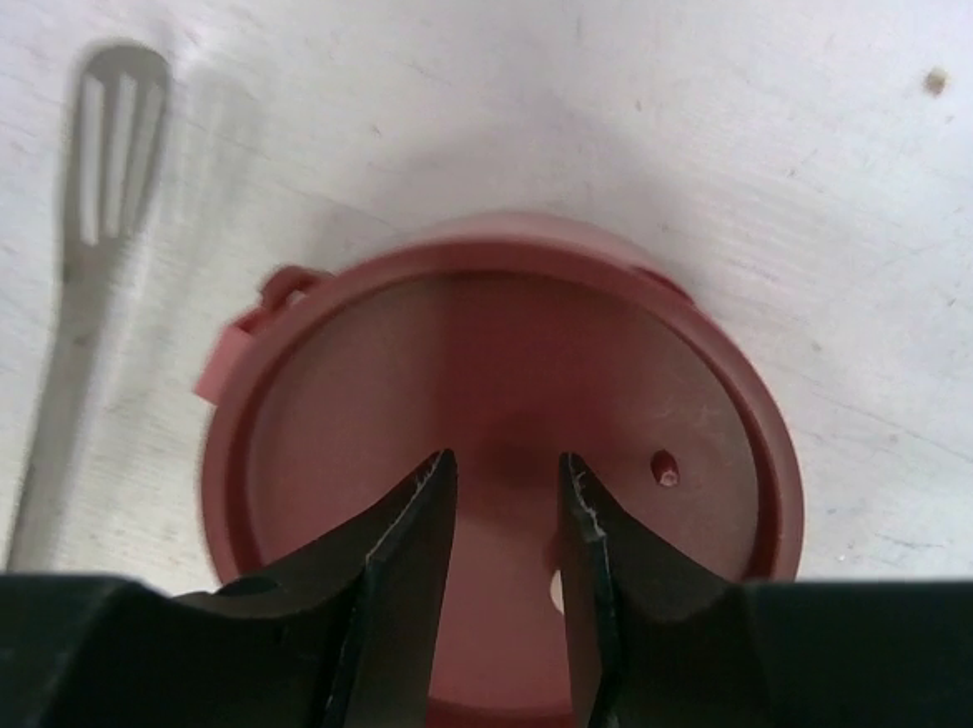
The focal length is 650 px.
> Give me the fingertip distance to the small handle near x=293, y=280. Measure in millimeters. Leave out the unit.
79
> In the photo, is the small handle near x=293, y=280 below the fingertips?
no
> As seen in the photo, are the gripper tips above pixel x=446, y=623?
yes
